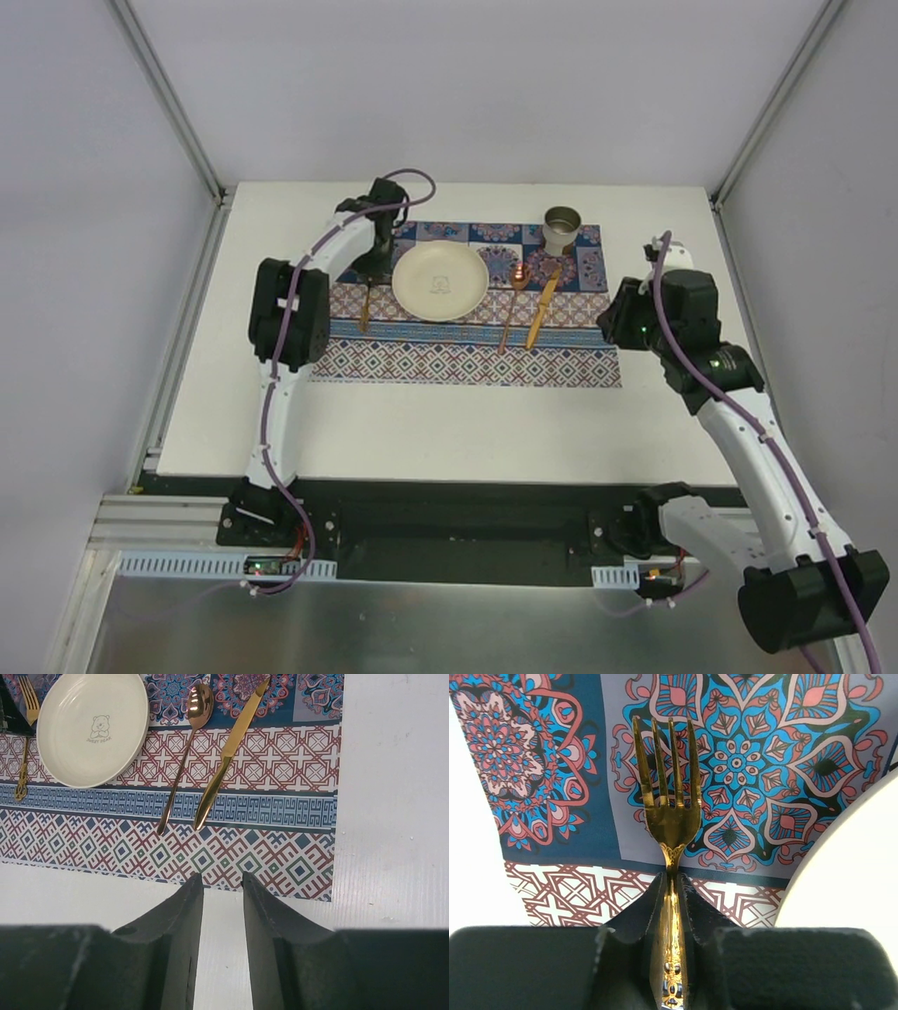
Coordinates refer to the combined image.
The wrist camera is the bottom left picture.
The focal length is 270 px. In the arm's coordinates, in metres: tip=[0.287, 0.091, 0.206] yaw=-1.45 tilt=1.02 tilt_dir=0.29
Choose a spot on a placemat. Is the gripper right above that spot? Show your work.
Placemat: at (281, 842)
Where the gripper would land: (267, 876)
Error right in the image ~ 0.017 m
Error up in the image ~ 0.042 m
Image right, in the arm's axes = (cos(yaw), sin(yaw)) = (cos(-1.45), sin(-1.45)) = (0.121, -0.993)
Image up, in the arm's axes = (-sin(yaw), cos(yaw)) = (0.993, 0.121)
Move = error right * image right + error up * image up = 0.017 * (0.121, -0.993) + 0.042 * (0.993, 0.121) = (0.044, -0.012) m
Target = tip + move = (0.287, 0.091) + (0.044, -0.012) = (0.331, 0.079) m
Length of the move = sqrt(0.044**2 + (-0.012)**2) = 0.046 m
Lined up (within 0.02 m)? 0.046 >= 0.02, so no
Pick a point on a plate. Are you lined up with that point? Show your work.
Plate: at (91, 730)
Where the gripper would land: (267, 876)
Error right in the image ~ -0.267 m
Error up in the image ~ 0.230 m
Image right, in the arm's axes = (cos(yaw), sin(yaw)) = (cos(-1.45), sin(-1.45)) = (0.121, -0.993)
Image up, in the arm's axes = (-sin(yaw), cos(yaw)) = (0.993, 0.121)
Move = error right * image right + error up * image up = -0.267 * (0.121, -0.993) + 0.230 * (0.993, 0.121) = (0.196, 0.293) m
Target = tip + move = (0.287, 0.091) + (0.196, 0.293) = (0.483, 0.384) m
Length of the move = sqrt(0.196**2 + 0.293**2) = 0.353 m
Lined up (within 0.02 m)? 0.353 >= 0.02, so no
